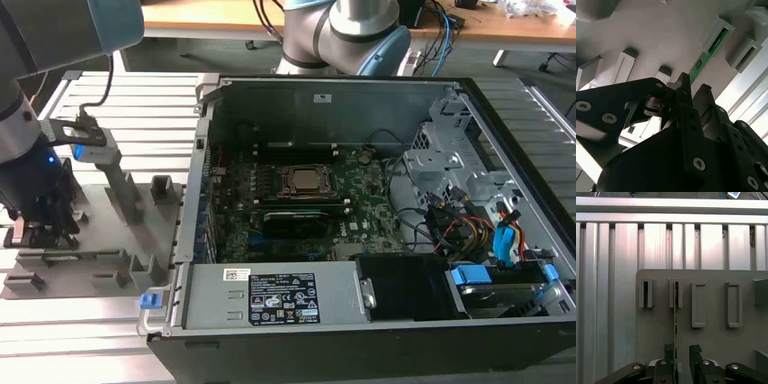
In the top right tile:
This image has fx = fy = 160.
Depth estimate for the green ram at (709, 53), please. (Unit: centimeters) 17 centimeters
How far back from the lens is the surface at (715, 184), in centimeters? 7 centimeters
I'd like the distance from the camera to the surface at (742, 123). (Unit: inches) 5 inches
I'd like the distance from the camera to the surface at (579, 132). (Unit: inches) 3 inches
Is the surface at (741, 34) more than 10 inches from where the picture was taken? nope
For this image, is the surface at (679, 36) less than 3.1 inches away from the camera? nope
